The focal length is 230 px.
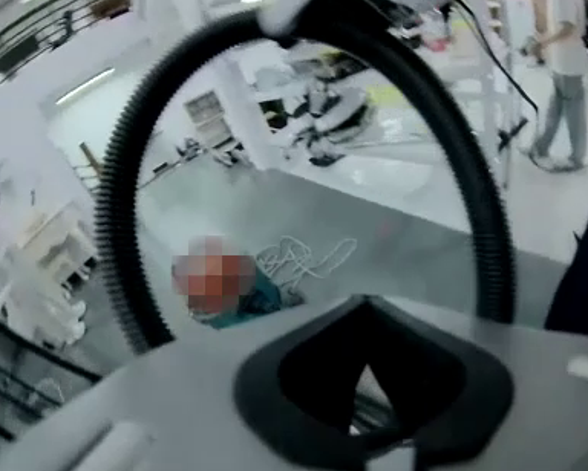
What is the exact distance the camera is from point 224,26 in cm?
16.1

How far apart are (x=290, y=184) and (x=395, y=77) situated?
1844mm

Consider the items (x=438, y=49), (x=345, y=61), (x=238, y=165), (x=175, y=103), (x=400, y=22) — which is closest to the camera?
(x=400, y=22)

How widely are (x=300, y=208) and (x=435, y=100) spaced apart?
1.51m

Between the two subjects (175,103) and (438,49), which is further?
(175,103)

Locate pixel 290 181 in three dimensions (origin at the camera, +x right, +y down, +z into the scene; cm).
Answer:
(-4.4, -47.4, 203.1)

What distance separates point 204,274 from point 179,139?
5.23 m

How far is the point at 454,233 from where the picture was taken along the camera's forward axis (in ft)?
3.08

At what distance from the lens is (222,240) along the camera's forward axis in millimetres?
1822

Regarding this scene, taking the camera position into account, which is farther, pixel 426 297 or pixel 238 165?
pixel 238 165

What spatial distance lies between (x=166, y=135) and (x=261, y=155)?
3.81m

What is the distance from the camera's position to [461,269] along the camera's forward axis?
0.82 meters

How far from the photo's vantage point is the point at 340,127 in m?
1.30

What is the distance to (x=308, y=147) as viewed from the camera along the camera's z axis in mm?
1485

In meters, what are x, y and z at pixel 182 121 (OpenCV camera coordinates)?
(-2.664, -2.440, 4.881)

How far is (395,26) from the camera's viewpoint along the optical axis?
0.15m

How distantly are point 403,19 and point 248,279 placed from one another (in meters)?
0.87

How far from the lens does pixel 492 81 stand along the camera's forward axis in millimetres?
429

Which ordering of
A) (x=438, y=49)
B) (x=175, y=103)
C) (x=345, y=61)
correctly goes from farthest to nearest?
(x=175, y=103)
(x=345, y=61)
(x=438, y=49)

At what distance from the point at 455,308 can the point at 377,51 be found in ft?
3.03

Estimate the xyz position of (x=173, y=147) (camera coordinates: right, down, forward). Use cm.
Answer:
(-280.0, -183.7, 496.2)

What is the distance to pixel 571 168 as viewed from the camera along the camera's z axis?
0.95 m

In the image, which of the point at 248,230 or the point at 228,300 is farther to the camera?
the point at 248,230
